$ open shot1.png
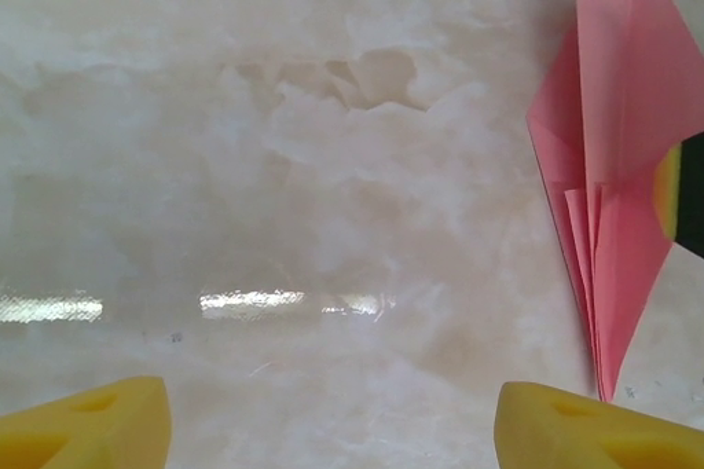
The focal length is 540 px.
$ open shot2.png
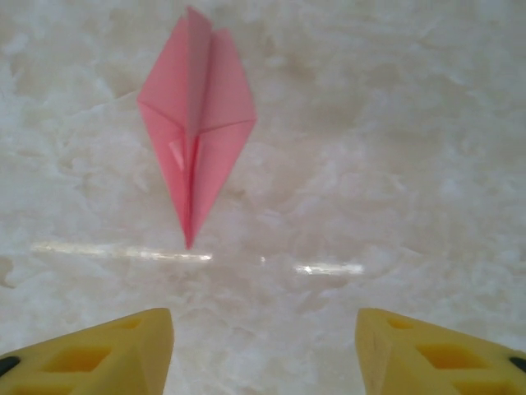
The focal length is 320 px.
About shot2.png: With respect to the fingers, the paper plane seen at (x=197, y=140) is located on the left.
